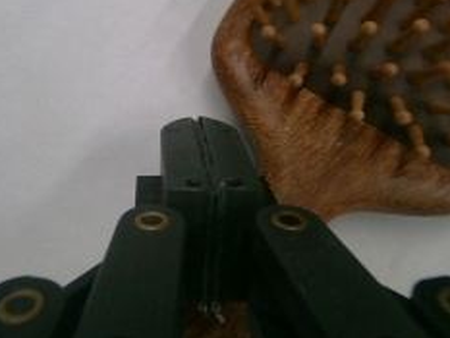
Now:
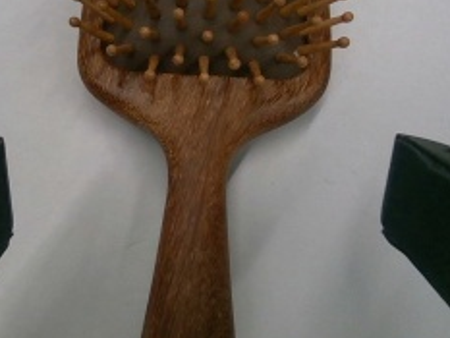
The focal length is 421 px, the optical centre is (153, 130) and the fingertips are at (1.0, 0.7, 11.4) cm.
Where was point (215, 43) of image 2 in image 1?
[384, 84]
